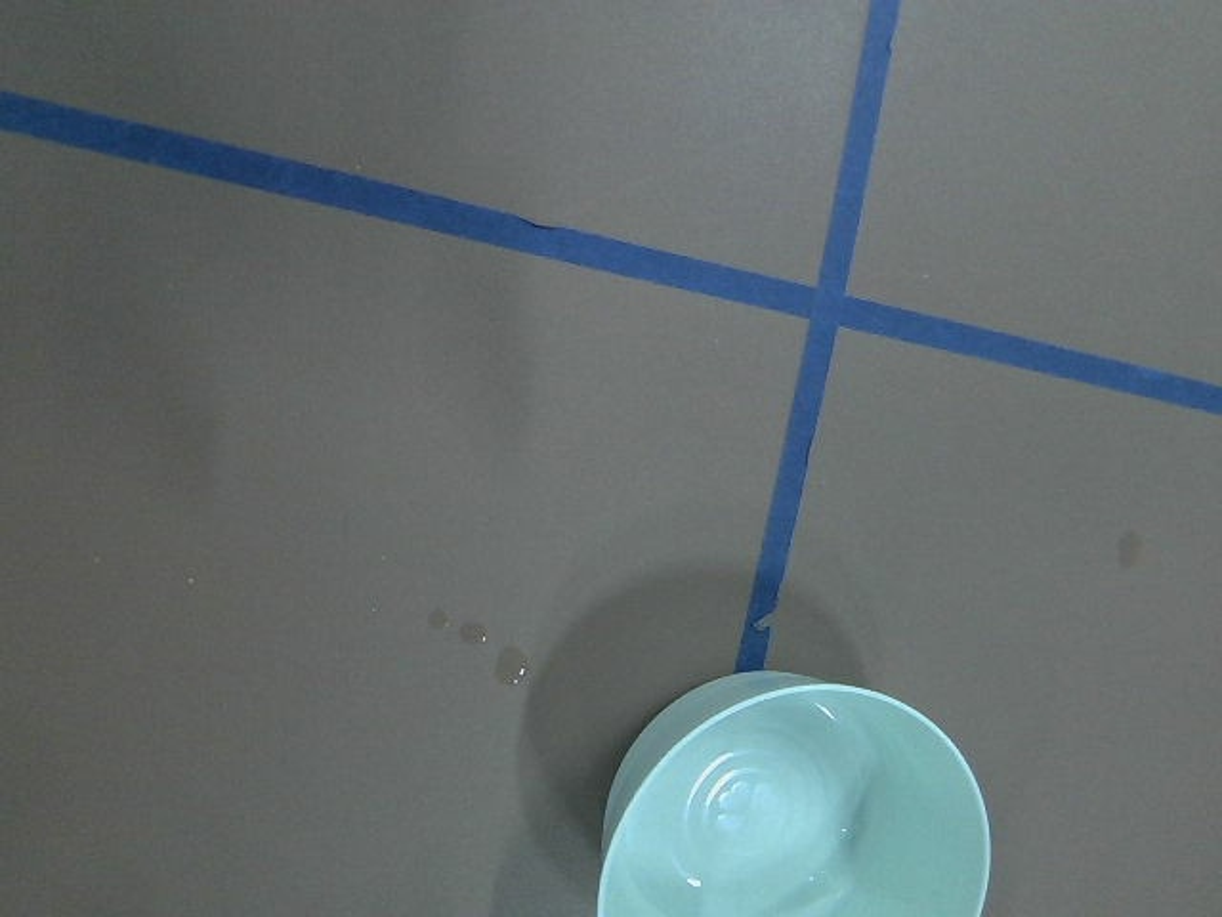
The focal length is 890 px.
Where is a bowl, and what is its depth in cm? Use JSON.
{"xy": [783, 793], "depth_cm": 29.4}
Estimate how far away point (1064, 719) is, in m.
0.318
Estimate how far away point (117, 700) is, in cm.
25.4
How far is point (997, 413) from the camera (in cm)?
29.9
